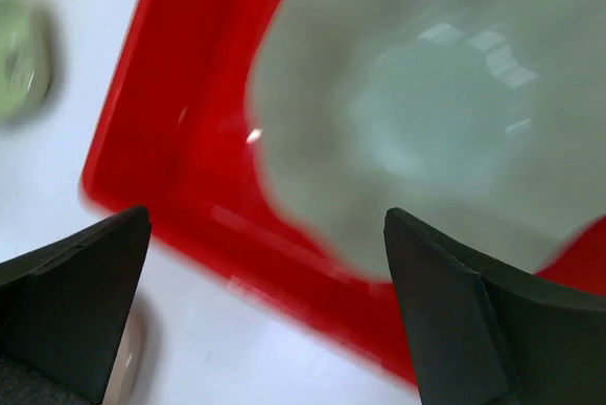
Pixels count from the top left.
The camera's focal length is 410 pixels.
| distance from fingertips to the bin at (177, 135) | 9.8 inches. |
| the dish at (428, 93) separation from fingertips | 7.1 inches. |
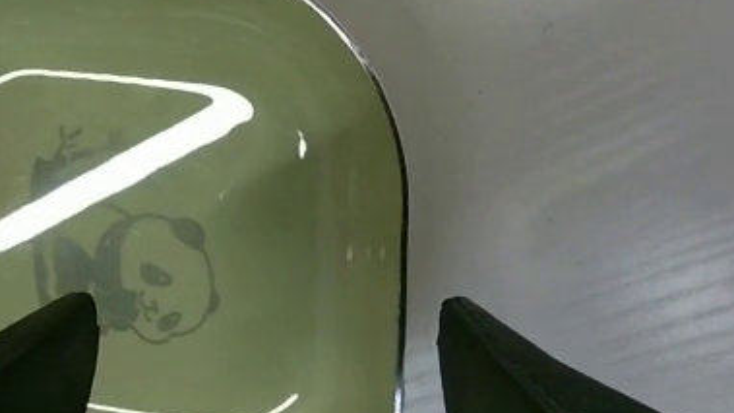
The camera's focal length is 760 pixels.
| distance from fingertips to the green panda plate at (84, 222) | 2.6 inches. |
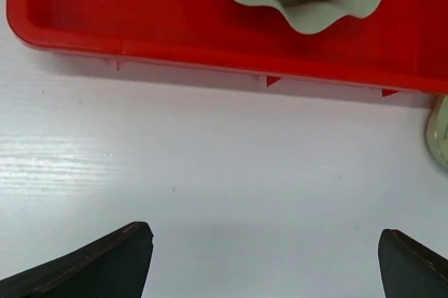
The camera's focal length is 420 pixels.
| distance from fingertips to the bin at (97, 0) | 12.9 inches. |
